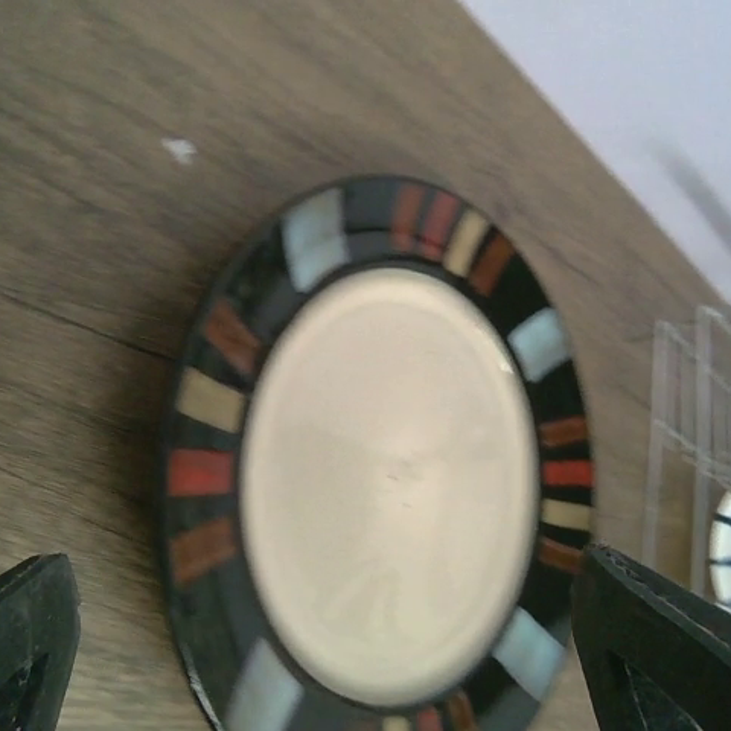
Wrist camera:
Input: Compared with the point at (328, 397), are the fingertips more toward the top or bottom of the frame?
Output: bottom
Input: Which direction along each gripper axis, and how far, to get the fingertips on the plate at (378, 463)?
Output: right 0.020 metres, down 0.052 metres and forward 0.113 metres
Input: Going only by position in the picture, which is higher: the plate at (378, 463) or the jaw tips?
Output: the plate at (378, 463)
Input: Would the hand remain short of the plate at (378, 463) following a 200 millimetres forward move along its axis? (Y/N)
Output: N
